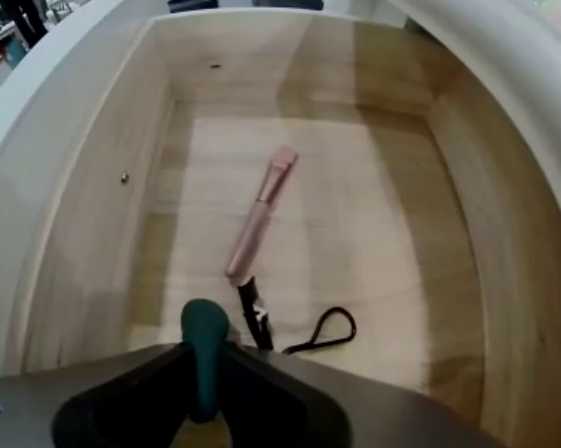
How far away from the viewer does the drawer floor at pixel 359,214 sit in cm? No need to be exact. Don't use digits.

Sixteen centimetres

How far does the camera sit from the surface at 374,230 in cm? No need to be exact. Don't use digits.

Sixteen centimetres

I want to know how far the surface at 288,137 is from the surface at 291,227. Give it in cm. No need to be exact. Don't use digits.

Eight centimetres

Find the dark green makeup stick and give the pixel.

204,352

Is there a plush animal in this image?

No

